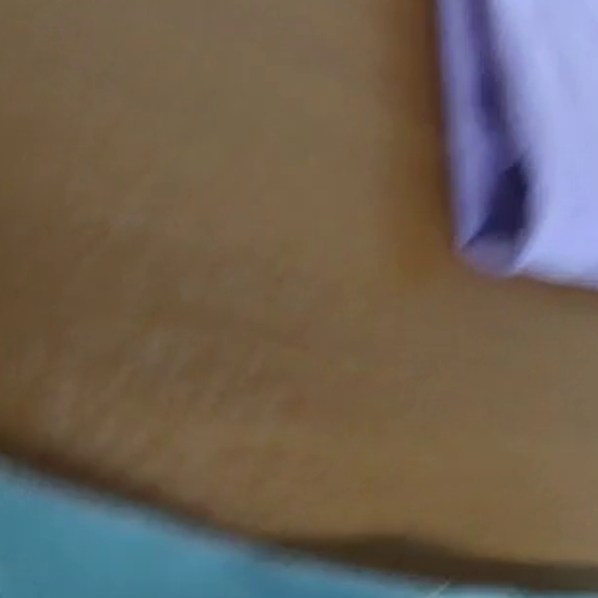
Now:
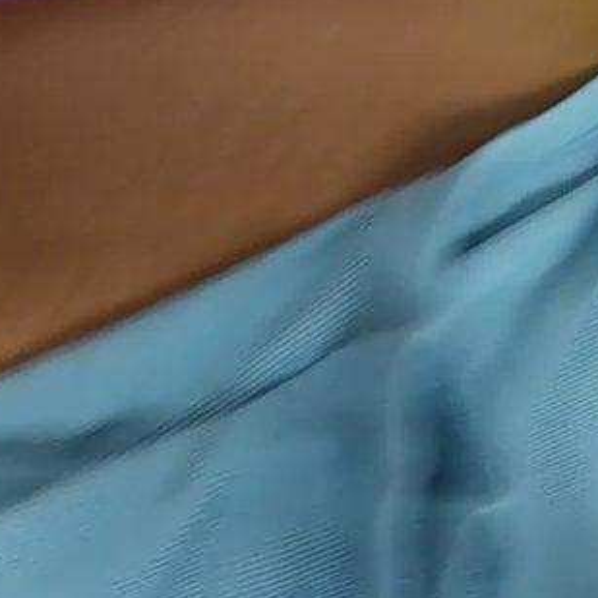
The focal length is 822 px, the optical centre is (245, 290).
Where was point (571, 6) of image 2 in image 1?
out of view
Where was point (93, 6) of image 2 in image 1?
out of view
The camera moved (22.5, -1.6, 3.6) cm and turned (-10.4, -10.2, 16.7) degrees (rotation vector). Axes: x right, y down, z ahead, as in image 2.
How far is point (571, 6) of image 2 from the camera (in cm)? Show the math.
Same point in image 1: out of view, so can't triangulate
Estimated depth ≈ 25.4 cm
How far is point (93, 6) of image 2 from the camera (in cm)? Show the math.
Same point in image 1: out of view, so can't triangulate
Estimated depth ≈ 20.1 cm
